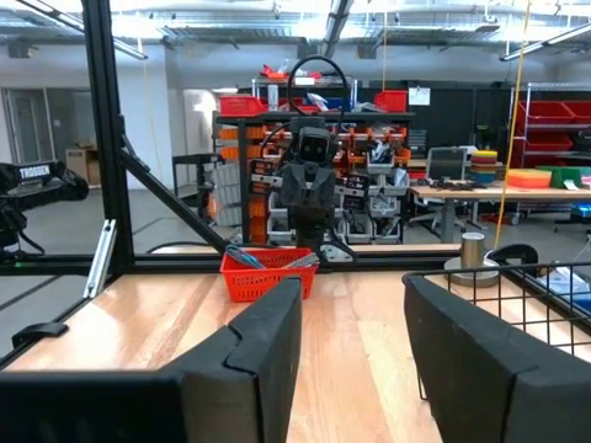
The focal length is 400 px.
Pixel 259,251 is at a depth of 0.70 meters.
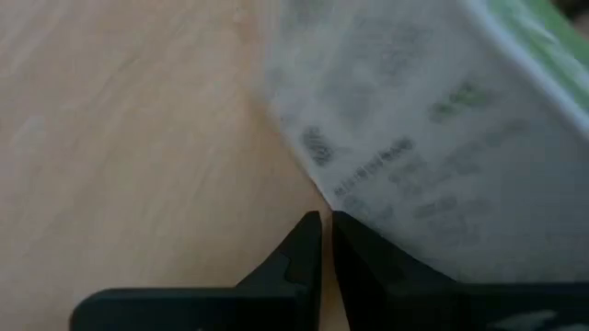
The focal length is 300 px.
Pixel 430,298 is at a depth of 0.04 meters.
